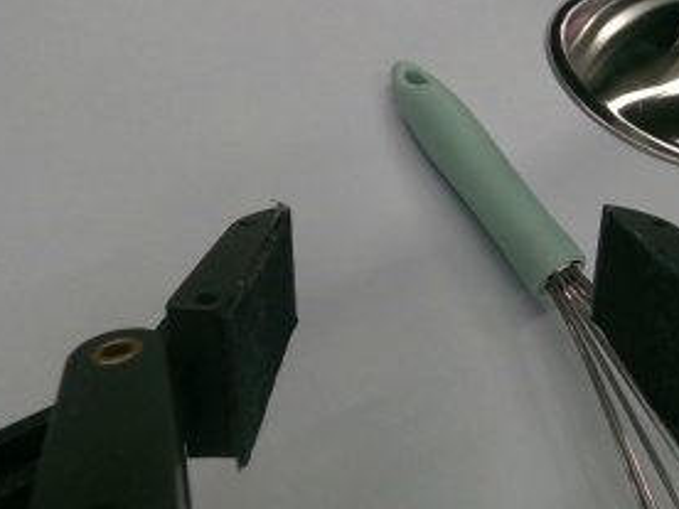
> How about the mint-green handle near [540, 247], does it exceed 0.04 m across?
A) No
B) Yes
A)
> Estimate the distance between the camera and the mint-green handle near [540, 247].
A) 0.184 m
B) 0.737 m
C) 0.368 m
A)
